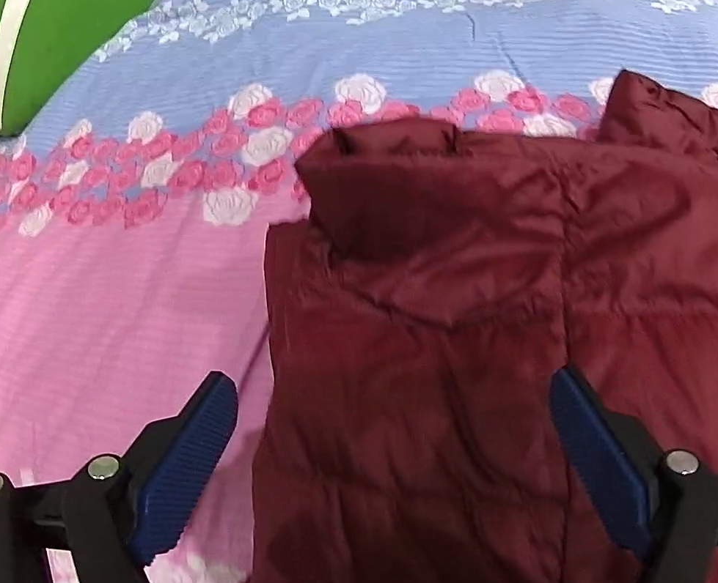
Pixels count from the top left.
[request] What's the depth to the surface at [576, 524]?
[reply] 0.106 meters
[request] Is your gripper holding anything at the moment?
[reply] No, my gripper is open and there is nothing held between its fingers.
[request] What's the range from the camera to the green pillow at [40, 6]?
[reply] 0.336 meters
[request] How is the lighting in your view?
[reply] Bright enough to see clearly
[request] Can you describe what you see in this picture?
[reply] A dark red quilted garment or similar padded fabric item lies on a pink and blue floral bed sheet, with a green object in the top left corner and my two gripper fingers in the foreground.
